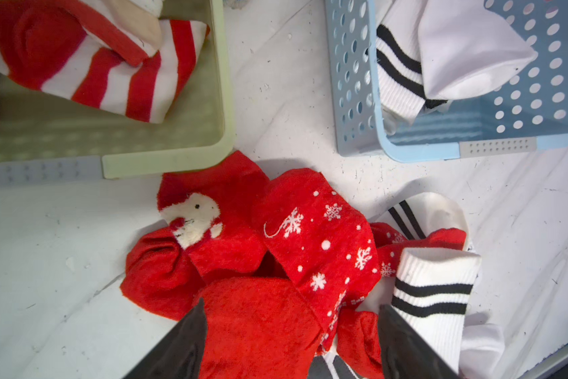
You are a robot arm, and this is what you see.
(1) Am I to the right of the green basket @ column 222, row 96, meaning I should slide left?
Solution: yes
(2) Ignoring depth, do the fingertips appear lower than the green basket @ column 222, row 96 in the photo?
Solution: yes
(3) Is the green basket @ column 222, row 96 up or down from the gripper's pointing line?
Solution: up
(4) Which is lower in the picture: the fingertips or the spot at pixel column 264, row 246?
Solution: the fingertips
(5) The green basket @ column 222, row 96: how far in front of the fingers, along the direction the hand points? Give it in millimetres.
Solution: around 70 millimetres
